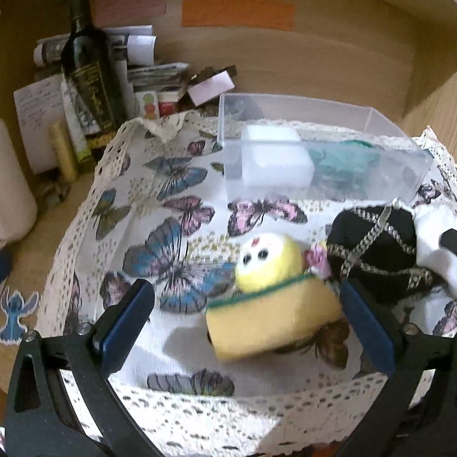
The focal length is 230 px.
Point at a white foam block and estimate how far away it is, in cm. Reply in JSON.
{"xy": [266, 165], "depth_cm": 20.5}
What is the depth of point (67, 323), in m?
0.120
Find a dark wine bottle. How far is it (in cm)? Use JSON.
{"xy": [85, 59], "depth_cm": 16.1}
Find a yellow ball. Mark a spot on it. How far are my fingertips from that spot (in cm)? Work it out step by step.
Where the fingertips would meet: pixel (246, 276), depth ≈ 13.1 cm
Yellow ball: pixel (270, 259), depth ≈ 13.6 cm
Forward = object depth - fingertip depth = 13.6 - 13.1 = 0.5 cm
Right of the fingertips ≈ 1.5 cm
Down from the fingertips ≈ -0.9 cm
Total distance = √(forward² + right² + down²) = √(0.5² + 1.5² + (-0.9)²) = 1.8 cm
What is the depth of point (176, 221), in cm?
20.3
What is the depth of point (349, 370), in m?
0.113
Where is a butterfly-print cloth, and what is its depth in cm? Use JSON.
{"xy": [179, 236], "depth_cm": 19.3}
